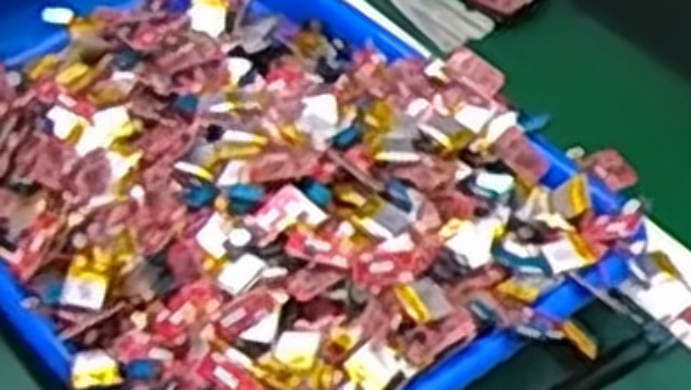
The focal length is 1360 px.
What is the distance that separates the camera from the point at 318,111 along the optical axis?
0.639m

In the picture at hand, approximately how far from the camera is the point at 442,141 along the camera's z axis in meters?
0.632

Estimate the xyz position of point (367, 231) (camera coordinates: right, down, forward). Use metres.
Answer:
(0.009, 0.015, 0.563)

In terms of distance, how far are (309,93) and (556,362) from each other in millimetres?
182

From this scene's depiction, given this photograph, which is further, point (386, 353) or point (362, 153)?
point (362, 153)

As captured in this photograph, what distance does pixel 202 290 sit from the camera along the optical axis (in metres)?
0.552

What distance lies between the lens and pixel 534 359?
0.567 m

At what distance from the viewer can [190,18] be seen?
28.65 inches

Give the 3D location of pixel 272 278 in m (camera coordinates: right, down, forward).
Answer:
(-0.030, 0.034, 0.556)

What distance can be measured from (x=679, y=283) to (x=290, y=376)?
19.6 cm

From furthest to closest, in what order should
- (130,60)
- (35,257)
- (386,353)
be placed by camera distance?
(130,60)
(35,257)
(386,353)

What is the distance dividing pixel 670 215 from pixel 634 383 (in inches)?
7.94

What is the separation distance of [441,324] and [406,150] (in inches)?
3.91

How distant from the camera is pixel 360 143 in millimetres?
619

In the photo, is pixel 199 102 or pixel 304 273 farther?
pixel 199 102

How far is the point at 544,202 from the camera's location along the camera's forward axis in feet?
2.035

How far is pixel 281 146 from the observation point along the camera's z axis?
603 millimetres

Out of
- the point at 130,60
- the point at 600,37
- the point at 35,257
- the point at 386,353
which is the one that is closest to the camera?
the point at 386,353

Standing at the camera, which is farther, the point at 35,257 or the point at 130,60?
the point at 130,60

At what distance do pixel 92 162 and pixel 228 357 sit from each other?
0.458ft

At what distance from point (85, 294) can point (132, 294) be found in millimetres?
24

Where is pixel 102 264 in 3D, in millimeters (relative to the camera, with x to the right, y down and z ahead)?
(-103, 30, 585)

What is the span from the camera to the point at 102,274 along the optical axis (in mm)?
584
